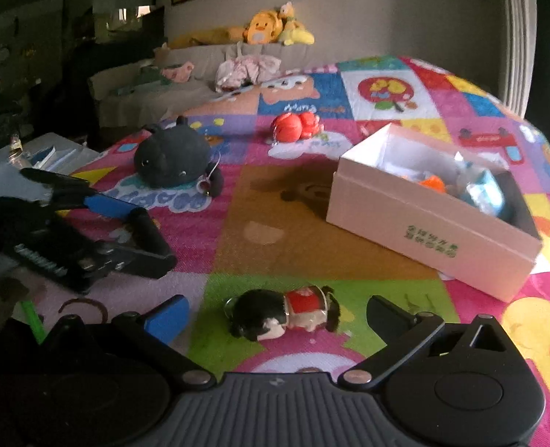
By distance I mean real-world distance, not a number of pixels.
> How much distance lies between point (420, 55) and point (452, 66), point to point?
About 0.176 m
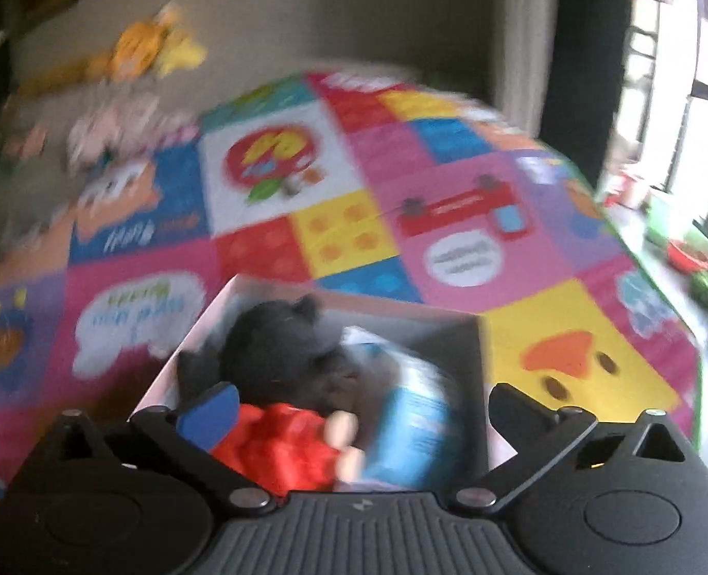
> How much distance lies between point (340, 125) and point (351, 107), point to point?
About 0.048 m
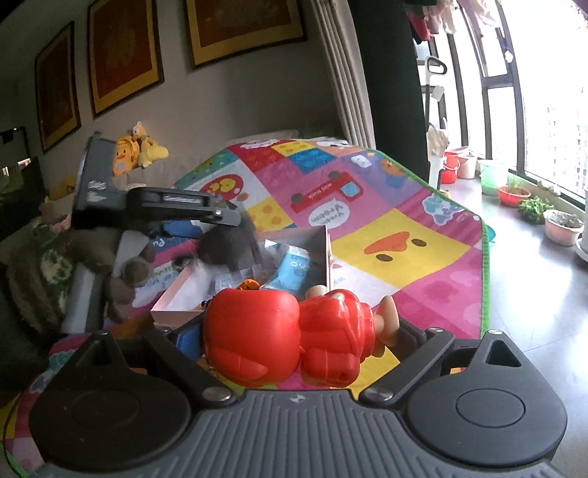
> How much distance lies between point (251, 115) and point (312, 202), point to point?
About 1.061 m
